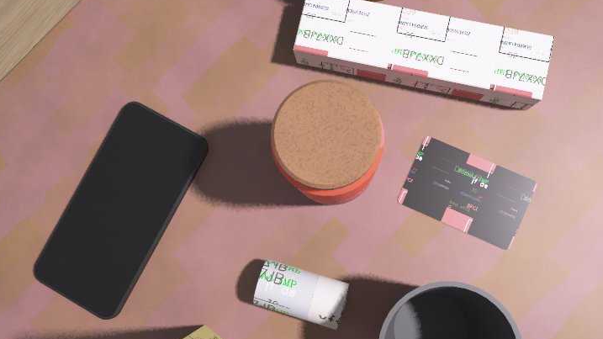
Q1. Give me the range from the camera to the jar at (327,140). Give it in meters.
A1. 0.318

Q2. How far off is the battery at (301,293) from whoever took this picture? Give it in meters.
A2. 0.412

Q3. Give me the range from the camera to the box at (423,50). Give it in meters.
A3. 0.420

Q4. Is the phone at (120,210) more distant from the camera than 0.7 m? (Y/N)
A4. N.

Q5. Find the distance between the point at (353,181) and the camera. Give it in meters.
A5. 0.316

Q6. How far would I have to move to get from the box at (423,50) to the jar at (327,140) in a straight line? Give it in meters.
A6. 0.142

